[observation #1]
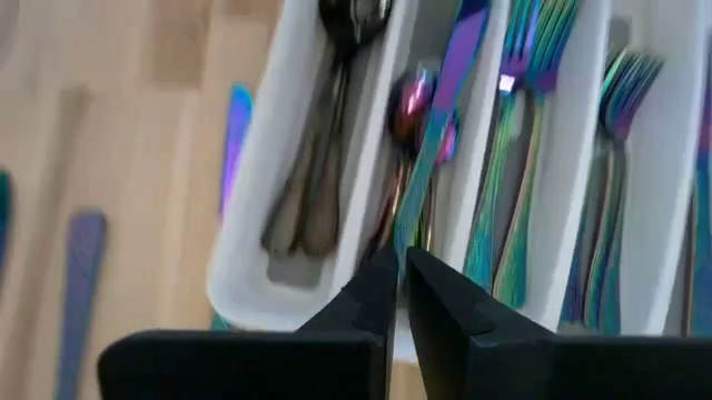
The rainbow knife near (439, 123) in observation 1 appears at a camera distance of 21.1 cm.
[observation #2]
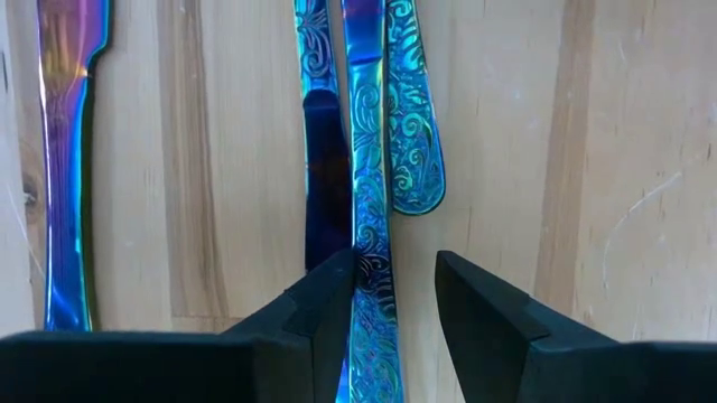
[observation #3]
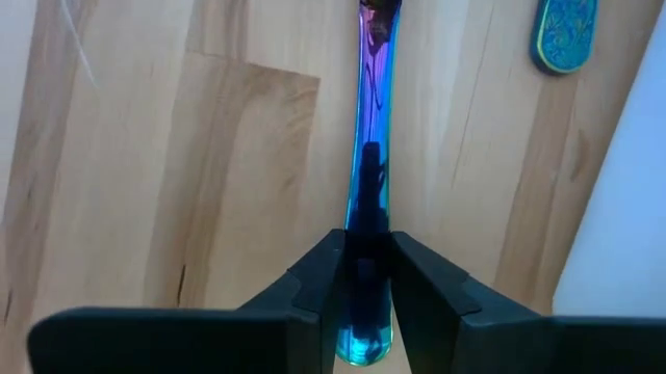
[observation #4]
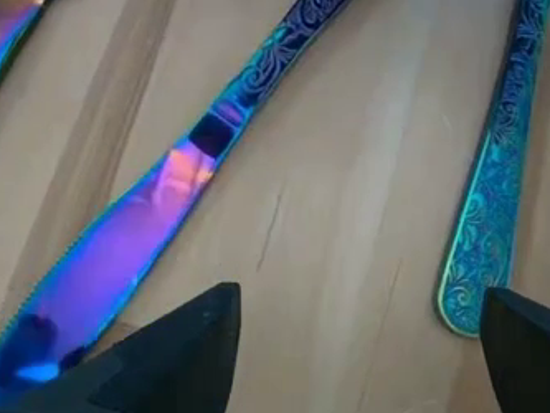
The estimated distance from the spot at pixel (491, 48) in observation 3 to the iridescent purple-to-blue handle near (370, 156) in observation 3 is 5.6 cm.
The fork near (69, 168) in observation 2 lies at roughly 10.7 cm from the camera.
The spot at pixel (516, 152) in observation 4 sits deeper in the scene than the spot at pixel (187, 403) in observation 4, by 7.4 cm.
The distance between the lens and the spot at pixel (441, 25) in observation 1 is 23.4 cm.
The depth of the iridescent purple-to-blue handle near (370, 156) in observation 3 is 10.4 cm.
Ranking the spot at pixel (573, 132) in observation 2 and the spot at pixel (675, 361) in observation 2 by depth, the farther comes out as the spot at pixel (573, 132) in observation 2.
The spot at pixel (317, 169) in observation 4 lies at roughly 14.6 cm from the camera.
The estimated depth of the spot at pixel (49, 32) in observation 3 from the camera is 10.0 cm.
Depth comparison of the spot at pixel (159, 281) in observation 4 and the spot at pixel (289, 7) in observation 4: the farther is the spot at pixel (289, 7) in observation 4.
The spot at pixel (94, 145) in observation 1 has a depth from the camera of 22.0 cm.
